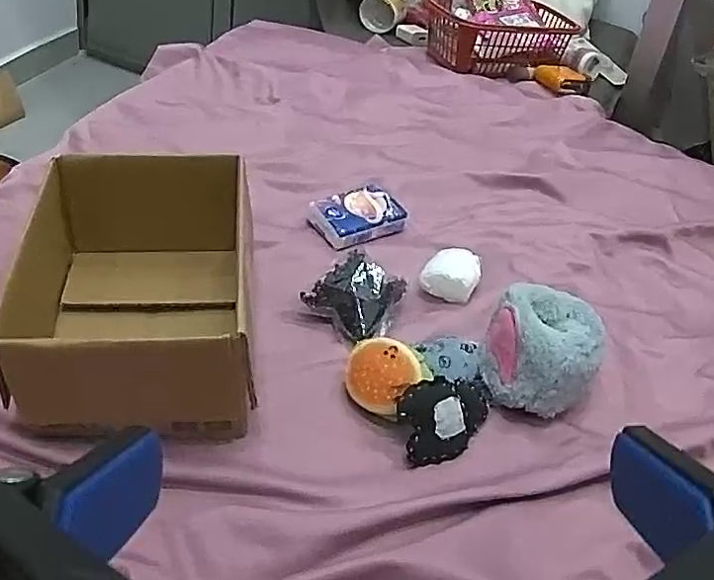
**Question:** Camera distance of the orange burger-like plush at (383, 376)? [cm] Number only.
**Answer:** 46.7

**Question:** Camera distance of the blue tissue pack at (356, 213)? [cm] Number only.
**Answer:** 62.0

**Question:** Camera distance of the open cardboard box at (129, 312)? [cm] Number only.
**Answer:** 53.6

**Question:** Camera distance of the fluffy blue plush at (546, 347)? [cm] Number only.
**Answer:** 45.4

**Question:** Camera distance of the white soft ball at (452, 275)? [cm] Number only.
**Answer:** 55.1

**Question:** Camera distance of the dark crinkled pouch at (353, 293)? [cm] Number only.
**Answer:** 53.0

